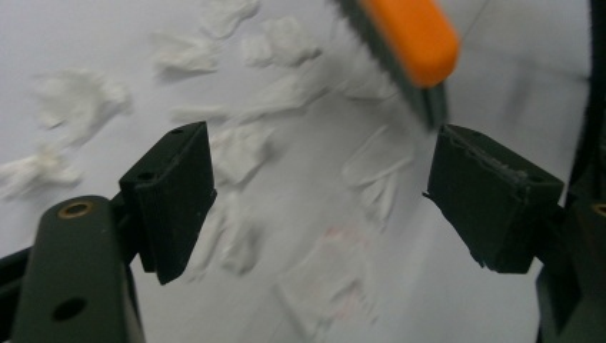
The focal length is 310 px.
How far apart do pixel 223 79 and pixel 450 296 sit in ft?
0.70

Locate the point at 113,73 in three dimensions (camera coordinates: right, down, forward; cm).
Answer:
(-15.2, -7.9, 24.7)

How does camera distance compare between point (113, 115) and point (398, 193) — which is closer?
point (398, 193)

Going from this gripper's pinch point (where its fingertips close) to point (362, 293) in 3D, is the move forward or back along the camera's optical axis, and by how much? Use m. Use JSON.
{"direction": "forward", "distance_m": 0.055}

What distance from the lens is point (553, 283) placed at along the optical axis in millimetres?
68

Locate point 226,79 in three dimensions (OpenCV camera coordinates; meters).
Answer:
(-0.061, -0.073, 0.246)

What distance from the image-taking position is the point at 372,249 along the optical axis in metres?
0.17

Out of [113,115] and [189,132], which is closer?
[189,132]

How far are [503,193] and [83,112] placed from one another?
258 mm

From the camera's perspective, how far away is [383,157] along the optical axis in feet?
0.68

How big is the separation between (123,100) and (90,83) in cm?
3.3

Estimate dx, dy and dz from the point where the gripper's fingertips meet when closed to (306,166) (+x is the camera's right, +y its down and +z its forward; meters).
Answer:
(-0.003, 0.001, 0.096)

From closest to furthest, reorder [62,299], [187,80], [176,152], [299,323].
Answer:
1. [62,299]
2. [176,152]
3. [299,323]
4. [187,80]

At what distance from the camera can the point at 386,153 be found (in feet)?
0.69

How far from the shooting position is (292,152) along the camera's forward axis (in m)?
0.21

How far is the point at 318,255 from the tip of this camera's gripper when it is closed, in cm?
8.2

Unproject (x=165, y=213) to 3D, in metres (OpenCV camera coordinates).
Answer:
(-0.033, 0.010, 0.074)

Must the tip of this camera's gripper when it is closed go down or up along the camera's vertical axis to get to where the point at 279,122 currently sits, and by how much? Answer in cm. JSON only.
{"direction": "up", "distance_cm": 3.1}

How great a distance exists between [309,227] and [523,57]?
0.25m

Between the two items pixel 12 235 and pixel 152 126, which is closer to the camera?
pixel 12 235

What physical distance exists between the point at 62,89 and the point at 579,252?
11.87 inches

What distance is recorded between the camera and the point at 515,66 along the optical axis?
0.27 meters

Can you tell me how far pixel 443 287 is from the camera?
0.17 m

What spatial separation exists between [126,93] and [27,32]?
13.2cm

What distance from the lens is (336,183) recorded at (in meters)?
0.20

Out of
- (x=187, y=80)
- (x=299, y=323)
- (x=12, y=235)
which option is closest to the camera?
(x=299, y=323)

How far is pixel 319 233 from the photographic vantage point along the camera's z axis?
0.589 ft
